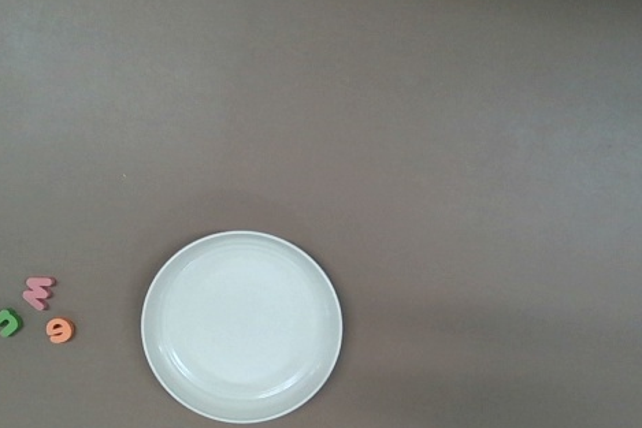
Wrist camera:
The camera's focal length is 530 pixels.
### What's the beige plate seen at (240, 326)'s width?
20.0 centimeters

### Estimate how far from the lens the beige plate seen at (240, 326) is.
54.5 centimeters

